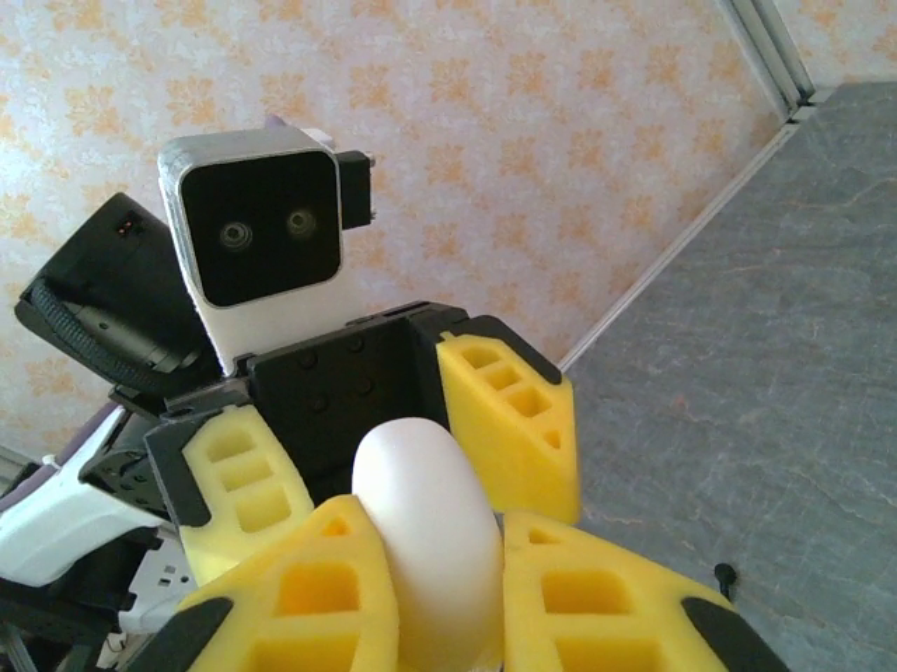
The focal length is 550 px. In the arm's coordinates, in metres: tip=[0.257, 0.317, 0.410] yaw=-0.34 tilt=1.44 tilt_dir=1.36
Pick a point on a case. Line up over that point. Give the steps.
Case: pixel (428, 539)
Where the gripper would land: (456, 537)
Error right in the picture ≈ 0.006 m (measured in the arm's xy plane; from this camera angle, the point appears left of the landing spot)
Error up in the picture ≈ -0.009 m
Picture right, in the arm's axes = (cos(yaw), sin(yaw)) = (cos(-0.34), sin(-0.34)) = (0.943, -0.333)
Picture up, in the arm's axes = (-sin(yaw), cos(yaw)) = (0.333, 0.943)
Move = error right × picture right + error up × picture up = 0.006 × (0.943, -0.333) + (-0.009) × (0.333, 0.943) = (0.003, -0.010) m
New position = tip + move = (0.257, 0.317) + (0.003, -0.010) = (0.260, 0.307) m
Distance to move = √(0.003² + (-0.010)²) = 0.010 m
Lined up before moving (within 0.02 m)? 0.010 < 0.02, so yes
